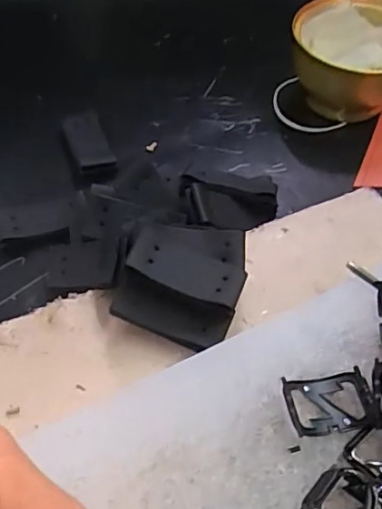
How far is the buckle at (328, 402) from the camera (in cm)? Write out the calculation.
Opposite edges: (287, 409), (372, 397)
True size ≈ 3.9 cm
Size in the image = √((372 - 287)² + (409 - 397)²) = 86 px
Focal length ≈ 530 px
Depth = focal length · true size / size in the image = 530 · 3.9 / 86 = 24.0 cm
